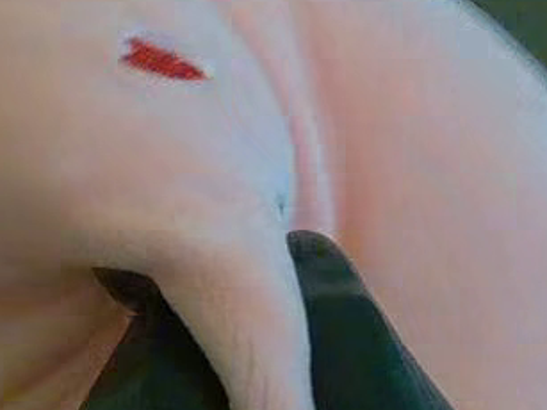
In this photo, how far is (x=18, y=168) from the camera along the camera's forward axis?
7.2 cm

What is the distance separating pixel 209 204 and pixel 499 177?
0.082 meters

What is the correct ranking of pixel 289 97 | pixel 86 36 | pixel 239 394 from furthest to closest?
1. pixel 289 97
2. pixel 86 36
3. pixel 239 394

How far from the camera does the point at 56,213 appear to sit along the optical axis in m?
0.070

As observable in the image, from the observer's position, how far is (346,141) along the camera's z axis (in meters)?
0.126

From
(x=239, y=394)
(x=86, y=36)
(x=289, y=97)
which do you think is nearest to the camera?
(x=239, y=394)

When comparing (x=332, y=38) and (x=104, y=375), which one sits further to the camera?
(x=332, y=38)

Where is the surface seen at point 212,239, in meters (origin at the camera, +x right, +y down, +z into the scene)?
(-0.006, 0.003, 0.066)

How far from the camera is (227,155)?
0.077 m

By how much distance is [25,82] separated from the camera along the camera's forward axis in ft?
0.251

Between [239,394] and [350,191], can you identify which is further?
[350,191]

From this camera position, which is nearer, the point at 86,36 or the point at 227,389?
the point at 227,389

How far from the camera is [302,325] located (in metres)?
0.066

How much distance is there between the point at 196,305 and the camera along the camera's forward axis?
64 mm

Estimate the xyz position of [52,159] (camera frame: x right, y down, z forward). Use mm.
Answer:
(-22, -5, 71)

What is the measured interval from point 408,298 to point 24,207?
0.200 ft

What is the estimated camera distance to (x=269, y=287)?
6.5 centimetres

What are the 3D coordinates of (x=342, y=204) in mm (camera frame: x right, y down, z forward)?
(11, 0, 117)

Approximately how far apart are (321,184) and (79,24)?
0.046 metres

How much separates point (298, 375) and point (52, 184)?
3.0 cm

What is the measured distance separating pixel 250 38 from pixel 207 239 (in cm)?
6.3

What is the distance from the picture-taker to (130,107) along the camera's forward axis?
3.03 inches

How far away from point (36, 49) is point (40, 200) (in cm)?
2.0
